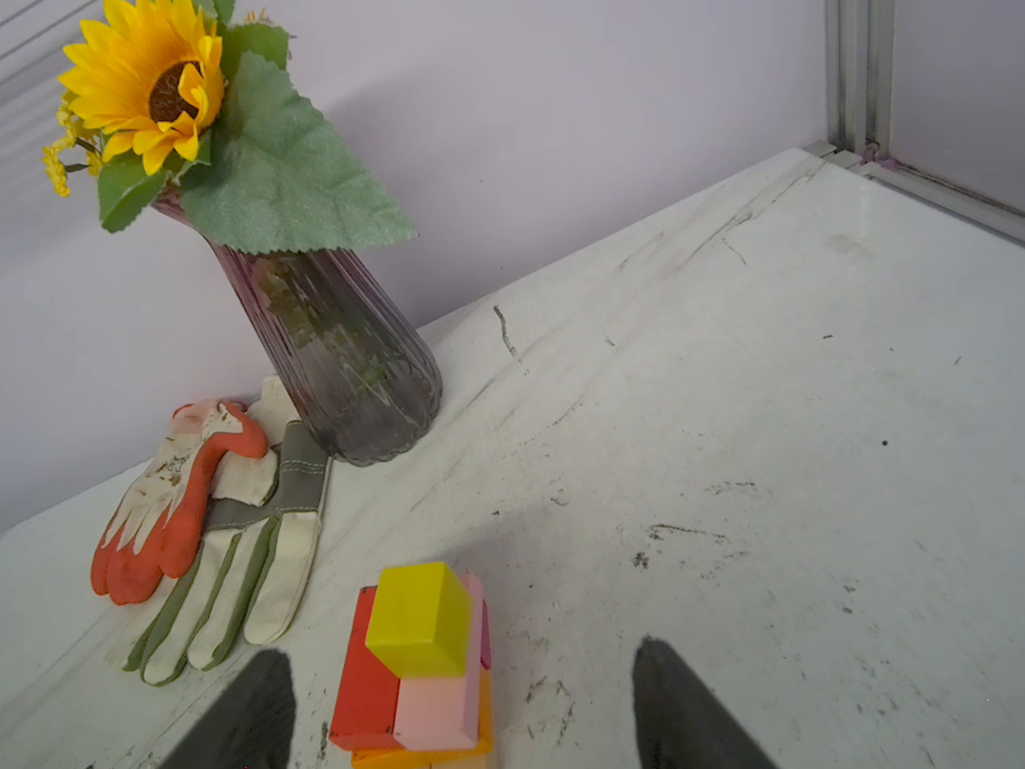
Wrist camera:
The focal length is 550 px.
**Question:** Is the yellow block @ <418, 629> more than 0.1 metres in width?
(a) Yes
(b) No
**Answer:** (b)

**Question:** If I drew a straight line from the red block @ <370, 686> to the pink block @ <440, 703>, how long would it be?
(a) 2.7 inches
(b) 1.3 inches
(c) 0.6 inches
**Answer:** (b)

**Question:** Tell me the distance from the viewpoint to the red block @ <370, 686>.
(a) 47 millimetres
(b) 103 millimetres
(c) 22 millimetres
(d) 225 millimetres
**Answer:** (d)

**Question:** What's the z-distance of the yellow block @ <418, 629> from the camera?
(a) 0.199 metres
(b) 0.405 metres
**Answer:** (a)

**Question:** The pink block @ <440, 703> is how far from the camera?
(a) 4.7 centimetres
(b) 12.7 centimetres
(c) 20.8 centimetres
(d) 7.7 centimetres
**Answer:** (c)

